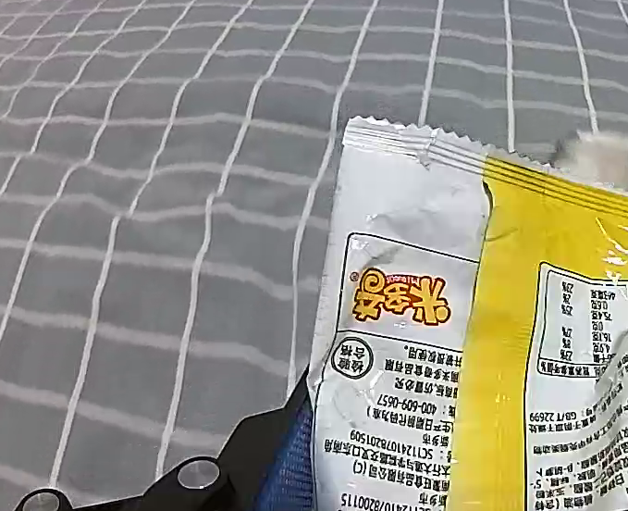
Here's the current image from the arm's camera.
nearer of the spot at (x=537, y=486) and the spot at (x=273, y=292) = the spot at (x=537, y=486)
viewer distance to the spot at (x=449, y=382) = 9.8cm
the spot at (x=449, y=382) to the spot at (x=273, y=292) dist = 14.6cm
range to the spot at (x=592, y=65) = 32.6cm
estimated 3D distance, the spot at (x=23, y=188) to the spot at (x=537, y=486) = 30.9cm
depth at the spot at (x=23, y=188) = 30.0cm
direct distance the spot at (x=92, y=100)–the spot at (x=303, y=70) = 14.3cm
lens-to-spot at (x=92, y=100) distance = 34.9cm
